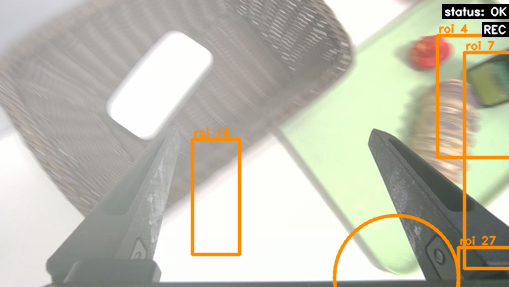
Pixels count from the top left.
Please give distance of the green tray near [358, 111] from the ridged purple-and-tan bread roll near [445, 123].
10.2 cm
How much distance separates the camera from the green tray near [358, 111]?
34.9 cm
